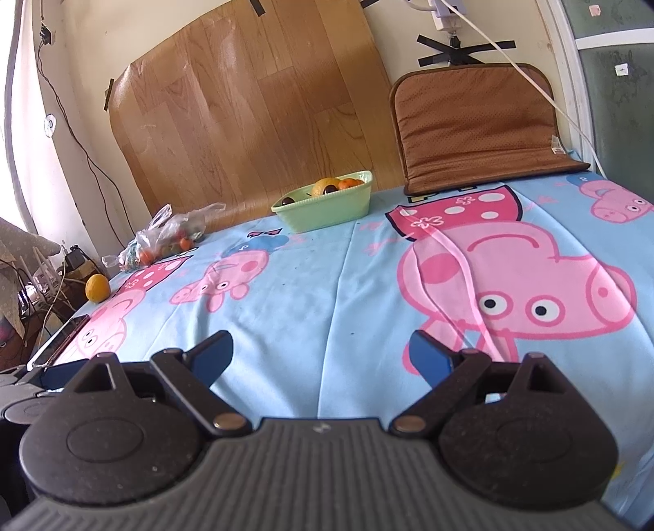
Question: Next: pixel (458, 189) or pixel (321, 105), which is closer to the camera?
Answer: pixel (458, 189)

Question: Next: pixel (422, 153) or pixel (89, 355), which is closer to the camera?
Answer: pixel (89, 355)

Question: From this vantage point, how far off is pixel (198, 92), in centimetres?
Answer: 62.9

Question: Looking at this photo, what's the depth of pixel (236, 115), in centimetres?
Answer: 64.2

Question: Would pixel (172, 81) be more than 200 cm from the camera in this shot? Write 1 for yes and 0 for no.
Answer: 0

